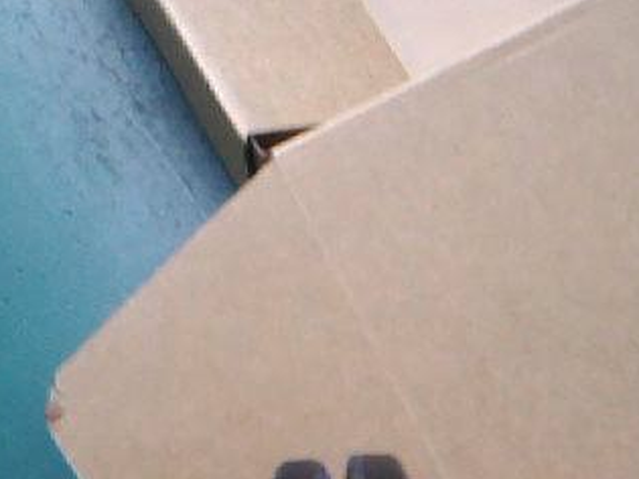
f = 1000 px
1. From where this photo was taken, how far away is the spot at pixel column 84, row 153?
0.419m.
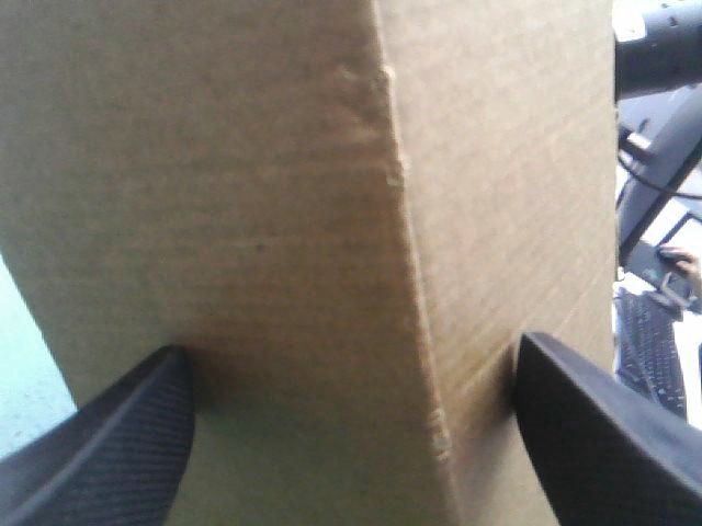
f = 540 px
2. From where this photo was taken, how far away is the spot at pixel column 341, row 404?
0.103m.
